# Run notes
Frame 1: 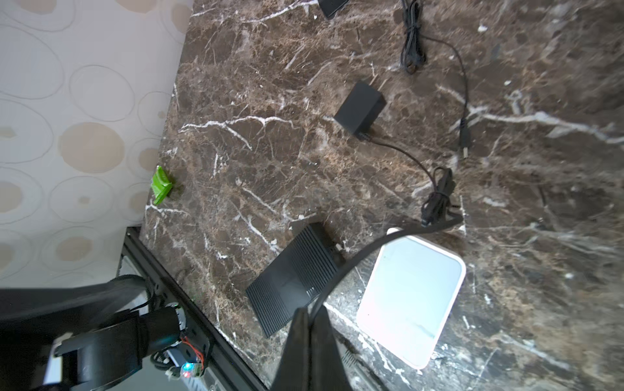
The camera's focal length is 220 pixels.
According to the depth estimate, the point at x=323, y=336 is 2.9 inches from the camera.
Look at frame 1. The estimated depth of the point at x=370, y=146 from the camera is 10.1 inches.
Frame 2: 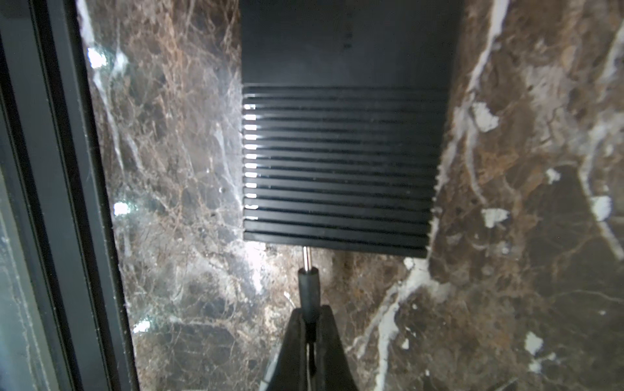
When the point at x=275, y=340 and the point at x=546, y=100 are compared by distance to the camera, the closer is the point at x=546, y=100.
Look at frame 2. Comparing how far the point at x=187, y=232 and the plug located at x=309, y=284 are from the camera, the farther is the point at x=187, y=232.
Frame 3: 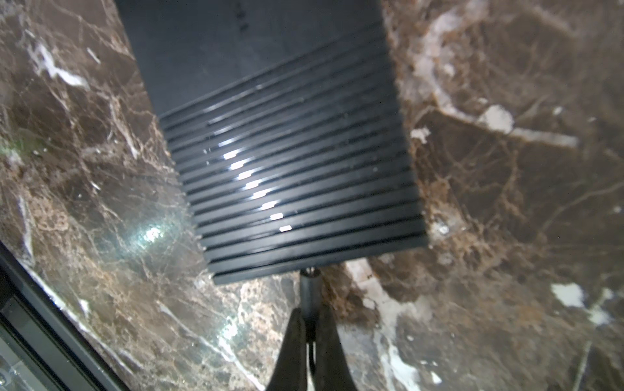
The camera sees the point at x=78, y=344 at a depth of 5.3 inches.
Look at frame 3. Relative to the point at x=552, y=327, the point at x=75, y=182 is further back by 1.1 inches.
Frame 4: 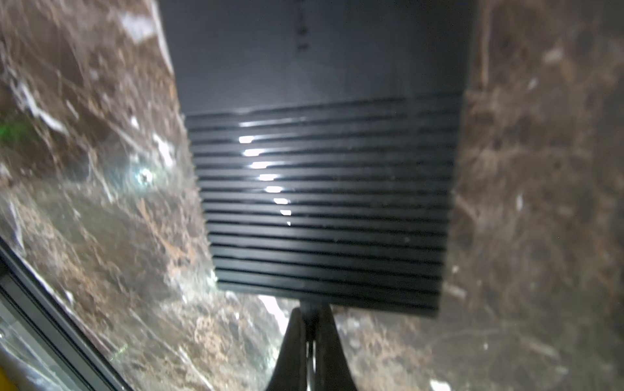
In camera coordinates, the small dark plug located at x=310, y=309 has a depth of 3.2 inches.
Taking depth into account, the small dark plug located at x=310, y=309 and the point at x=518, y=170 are 3.1 inches apart.
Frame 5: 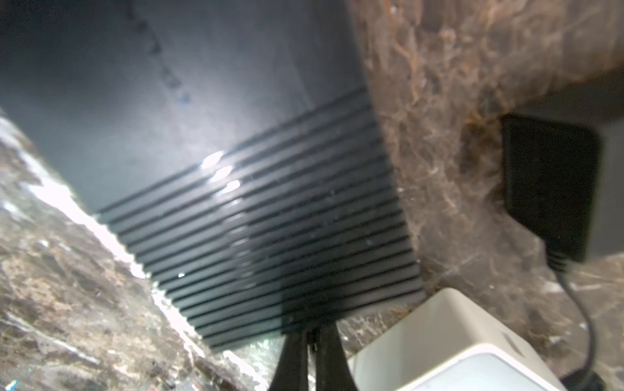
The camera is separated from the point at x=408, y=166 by 2.8 inches.
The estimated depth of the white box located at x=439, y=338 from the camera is 3.3 inches.
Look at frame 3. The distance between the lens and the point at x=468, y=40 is 2.6 inches.
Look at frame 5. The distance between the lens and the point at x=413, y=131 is 2.6 inches.
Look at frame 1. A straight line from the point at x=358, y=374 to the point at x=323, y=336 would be 8.9 inches long.
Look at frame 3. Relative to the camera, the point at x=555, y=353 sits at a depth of 3.2 inches.
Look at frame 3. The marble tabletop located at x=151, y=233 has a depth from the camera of 4.2 inches.
